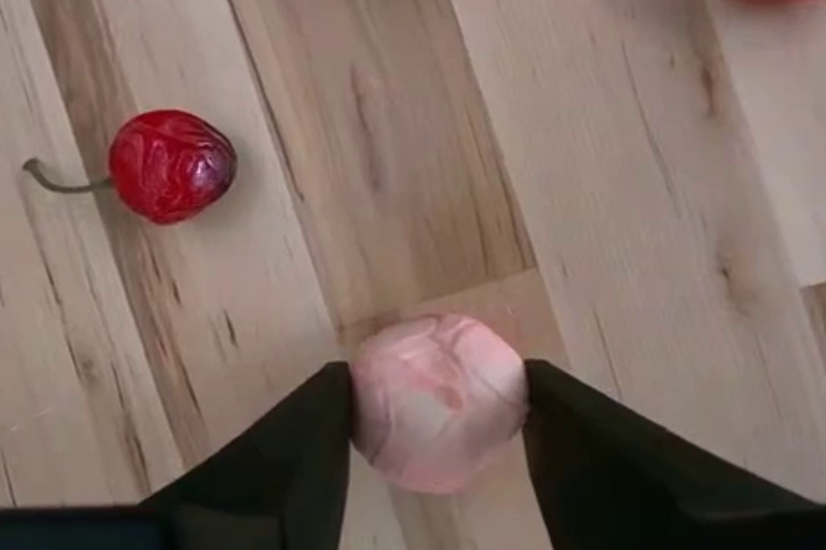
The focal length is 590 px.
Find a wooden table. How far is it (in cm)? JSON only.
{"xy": [15, 303], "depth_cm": 13.7}
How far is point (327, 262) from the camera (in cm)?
12.4
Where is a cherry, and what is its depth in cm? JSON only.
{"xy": [170, 165], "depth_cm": 11.0}
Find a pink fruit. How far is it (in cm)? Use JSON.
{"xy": [435, 399], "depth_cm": 9.7}
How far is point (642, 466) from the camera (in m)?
0.065
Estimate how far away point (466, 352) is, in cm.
10.0
